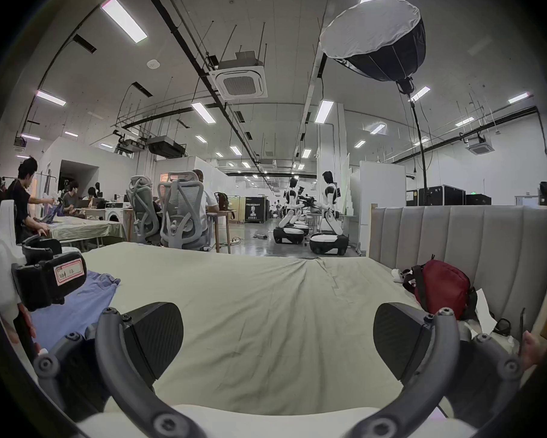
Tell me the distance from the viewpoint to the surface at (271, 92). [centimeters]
About 491.2 centimeters

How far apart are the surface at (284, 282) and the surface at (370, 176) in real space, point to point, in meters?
About 2.936 meters

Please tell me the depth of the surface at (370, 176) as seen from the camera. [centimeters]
About 279.9 centimeters

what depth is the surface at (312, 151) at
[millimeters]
About 6933 millimeters

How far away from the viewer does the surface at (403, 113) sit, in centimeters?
About 455.9 centimeters

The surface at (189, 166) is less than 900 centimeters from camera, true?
Yes

